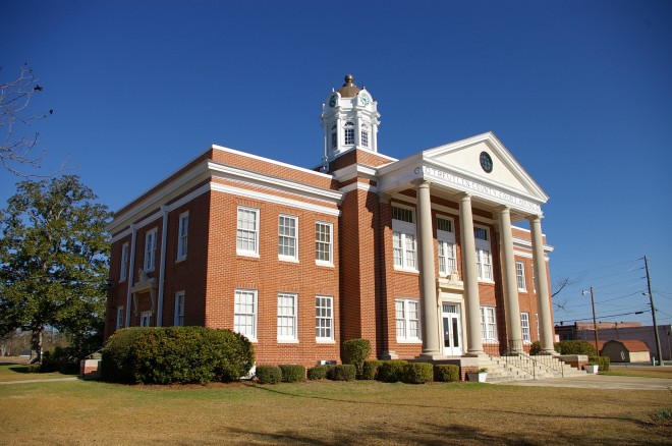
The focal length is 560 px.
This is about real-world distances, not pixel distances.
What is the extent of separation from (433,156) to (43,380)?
18762mm

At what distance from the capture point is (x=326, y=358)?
25.1m

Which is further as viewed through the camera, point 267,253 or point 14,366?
point 14,366

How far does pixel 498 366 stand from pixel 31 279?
31.0 m

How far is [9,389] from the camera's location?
58.2 feet

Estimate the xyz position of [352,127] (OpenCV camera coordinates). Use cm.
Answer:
(106, -601, 3531)

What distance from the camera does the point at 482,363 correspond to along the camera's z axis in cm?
2350

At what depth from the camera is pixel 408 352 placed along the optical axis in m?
26.5

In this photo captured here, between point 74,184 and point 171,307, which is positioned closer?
point 171,307

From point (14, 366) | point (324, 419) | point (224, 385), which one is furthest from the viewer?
point (14, 366)

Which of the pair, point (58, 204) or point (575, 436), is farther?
point (58, 204)

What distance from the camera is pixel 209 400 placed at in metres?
15.1

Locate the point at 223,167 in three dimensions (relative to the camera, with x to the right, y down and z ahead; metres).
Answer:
(-4.72, -2.33, 23.45)

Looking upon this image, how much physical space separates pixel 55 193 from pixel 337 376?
97.6ft

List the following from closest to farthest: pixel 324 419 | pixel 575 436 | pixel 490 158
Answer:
1. pixel 575 436
2. pixel 324 419
3. pixel 490 158

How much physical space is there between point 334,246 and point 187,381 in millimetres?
10511

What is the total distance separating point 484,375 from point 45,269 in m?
31.3

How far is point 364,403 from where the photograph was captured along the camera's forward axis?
48.5 feet

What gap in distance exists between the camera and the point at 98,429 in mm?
10578

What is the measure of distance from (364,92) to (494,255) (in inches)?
517

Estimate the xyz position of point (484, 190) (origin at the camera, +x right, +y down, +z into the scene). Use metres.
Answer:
(7.71, -1.67, 29.11)

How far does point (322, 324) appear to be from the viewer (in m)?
25.7

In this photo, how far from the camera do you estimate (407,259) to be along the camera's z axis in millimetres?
28359
